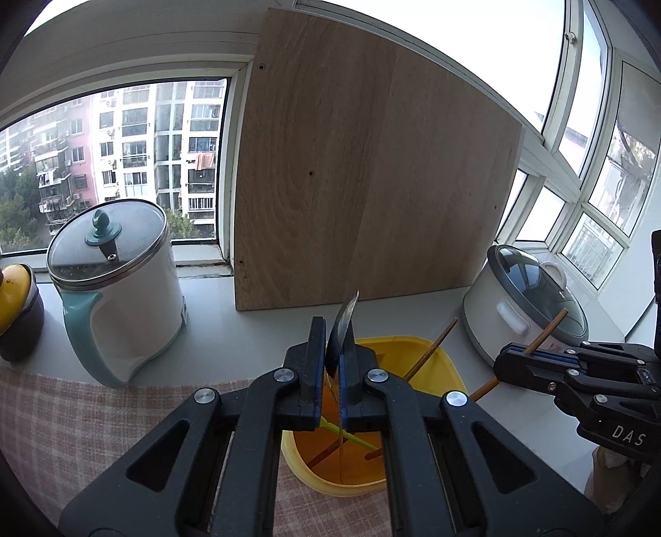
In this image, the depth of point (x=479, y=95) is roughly 12.3 in.
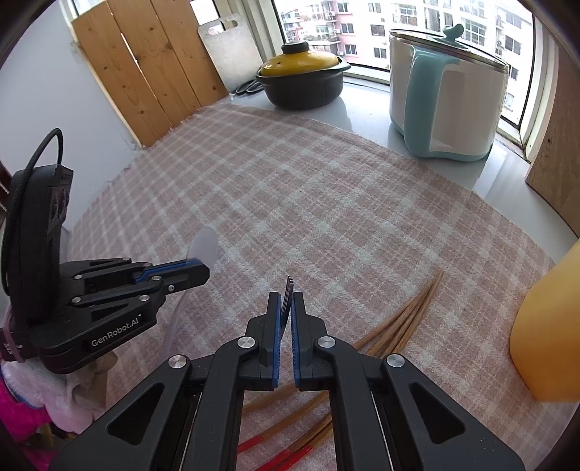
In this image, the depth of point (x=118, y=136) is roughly 14.9 in.
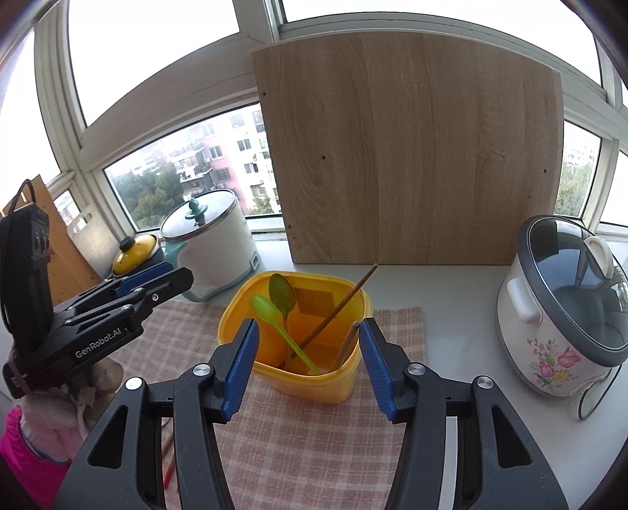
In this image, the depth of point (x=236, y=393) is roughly 3.0 in.
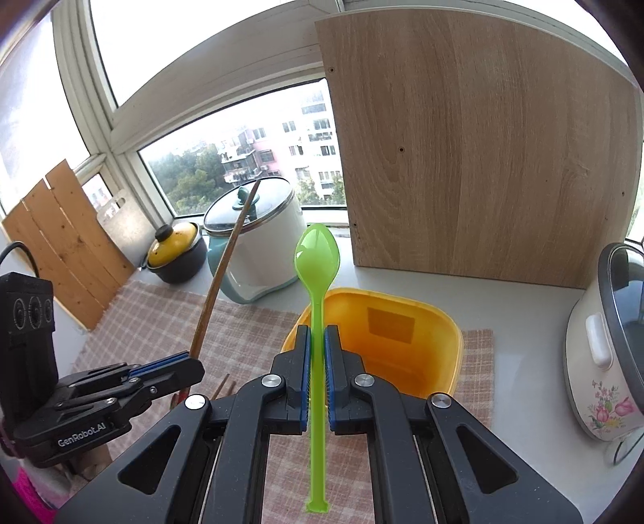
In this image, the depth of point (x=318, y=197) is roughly 21.4 in.
